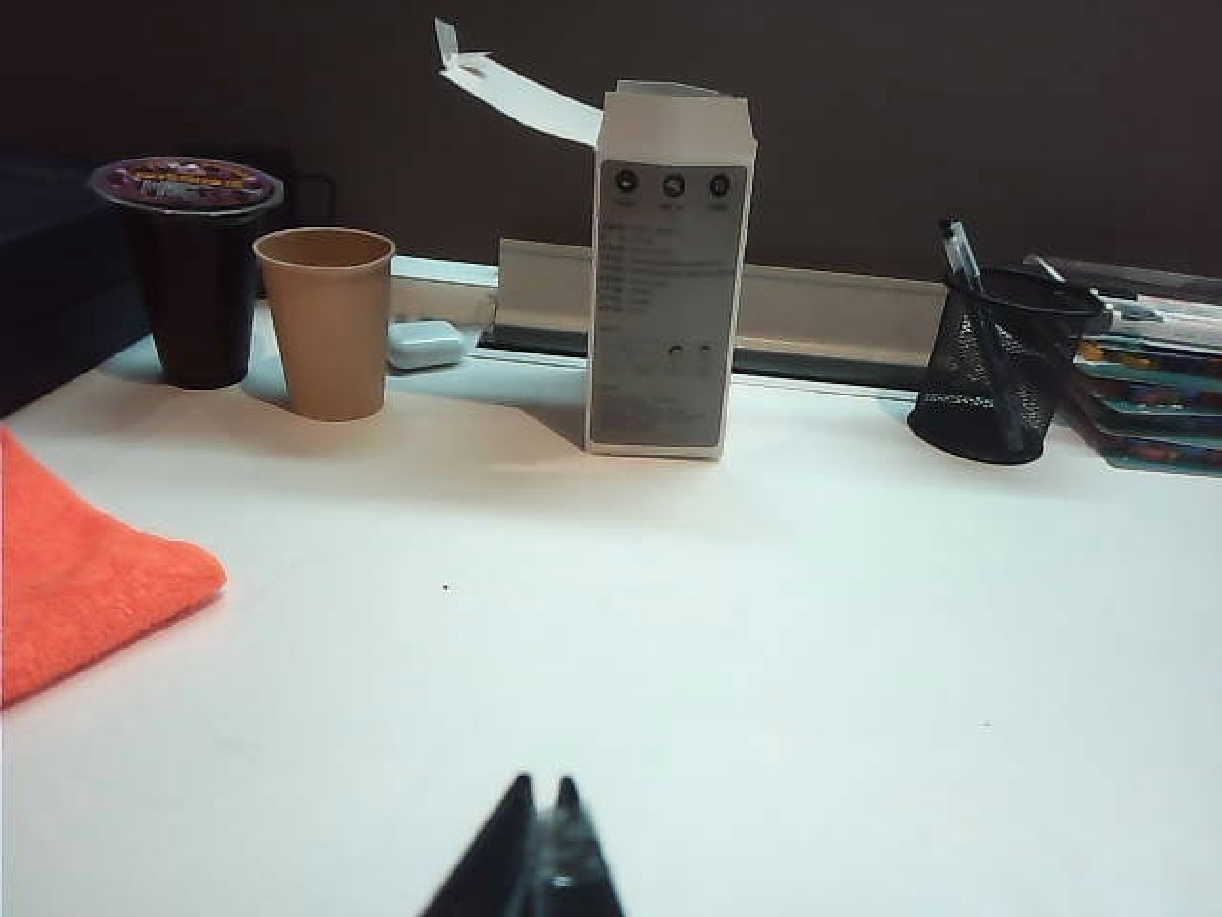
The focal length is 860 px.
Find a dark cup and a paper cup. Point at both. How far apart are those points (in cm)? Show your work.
Dark cup: pixel (191, 266), depth ≈ 46.7 cm
Paper cup: pixel (329, 321), depth ≈ 46.6 cm
Gap in the image plane ≈ 7.9 cm
Depth gap = 46.7 − 46.6 = 0.1 cm
Distance = √(gap in the image plane² + depth gap²) = √(7.9² + 0.1²) = 7.9 cm
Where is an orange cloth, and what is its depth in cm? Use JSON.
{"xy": [77, 572], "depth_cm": 34.0}
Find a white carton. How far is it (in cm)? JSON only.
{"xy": [663, 266], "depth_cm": 44.2}
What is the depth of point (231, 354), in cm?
51.6
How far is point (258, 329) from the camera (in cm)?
59.6
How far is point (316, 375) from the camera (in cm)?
48.4
